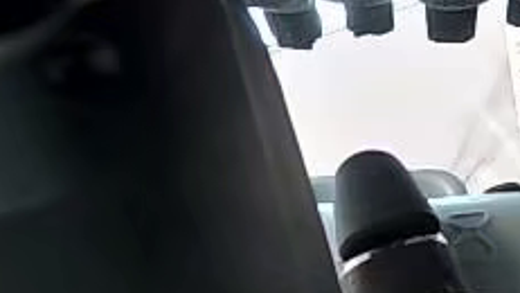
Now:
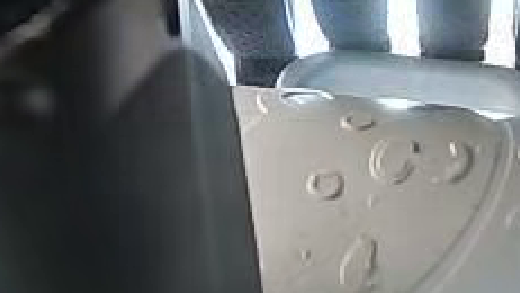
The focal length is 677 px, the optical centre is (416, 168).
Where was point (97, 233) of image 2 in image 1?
on the gripper
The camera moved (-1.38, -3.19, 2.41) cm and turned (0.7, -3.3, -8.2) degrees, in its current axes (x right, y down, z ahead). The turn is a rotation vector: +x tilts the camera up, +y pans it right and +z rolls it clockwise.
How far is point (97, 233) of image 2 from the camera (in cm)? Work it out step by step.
In image 1: it moves with the camera, so can't triangulate
Depth ≈ 5.1 cm
